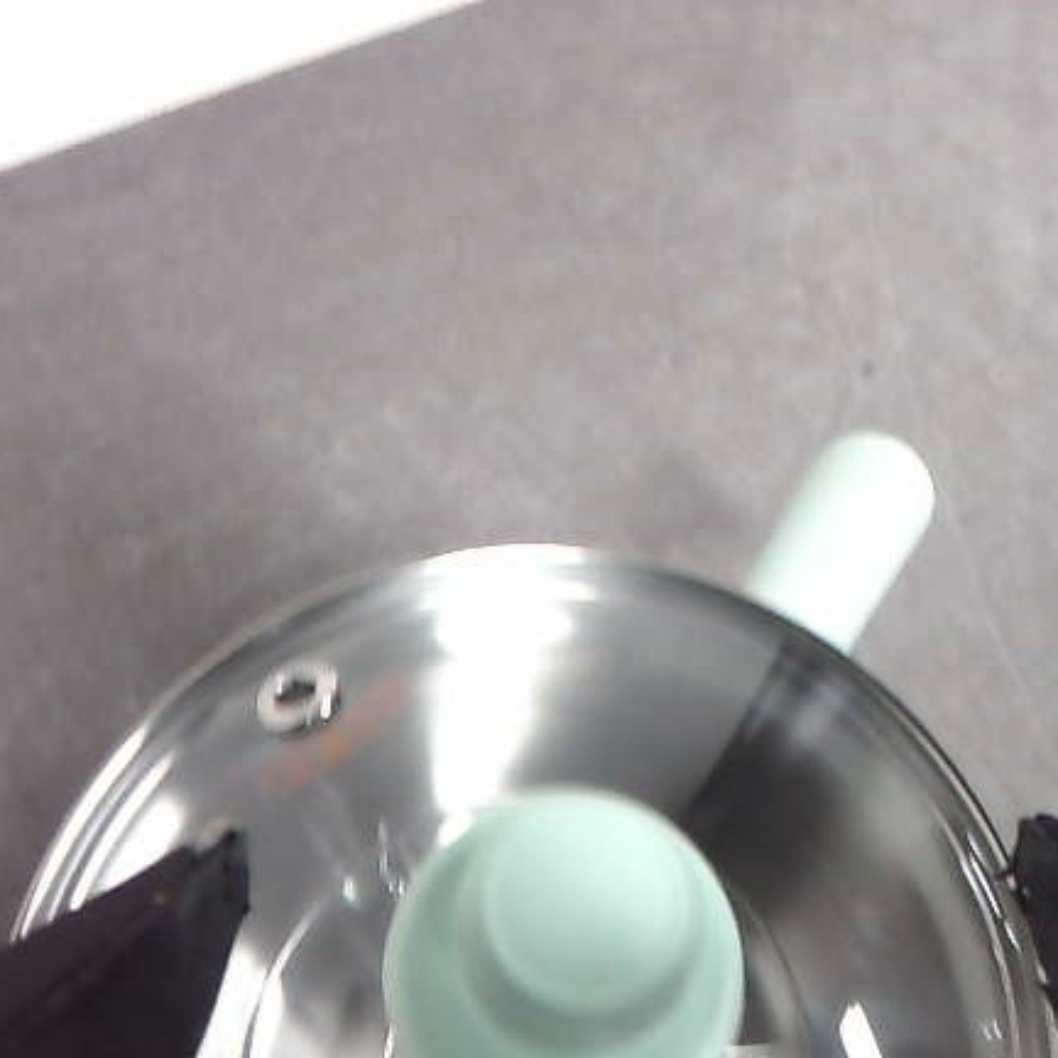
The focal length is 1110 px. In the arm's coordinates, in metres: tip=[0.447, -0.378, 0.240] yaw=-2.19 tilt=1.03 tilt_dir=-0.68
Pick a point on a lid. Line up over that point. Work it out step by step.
Lid: at (544, 858)
Going straight down, the gripper lands at: (625, 930)
Gap right in the image ≈ -0.010 m
Gap up in the image ≈ 0.007 m
Image right, in the arm's axes = (cos(yaw), sin(yaw)) = (cos(-2.19), sin(-2.19)) = (-0.580, -0.814)
Image up, in the arm's axes = (-sin(yaw), cos(yaw)) = (0.814, -0.580)
Move = gap right × image right + gap up × image up = -0.010 × (-0.580, -0.814) + 0.007 × (0.814, -0.580) = (0.011, 0.004) m
Goal = tip + move = (0.447, -0.378) + (0.011, 0.004) = (0.458, -0.374) m
Length of the move = √(0.011² + 0.004²) = 0.012 m
Lined up before the move (within 0.02 m)? 0.012 < 0.02, so yes
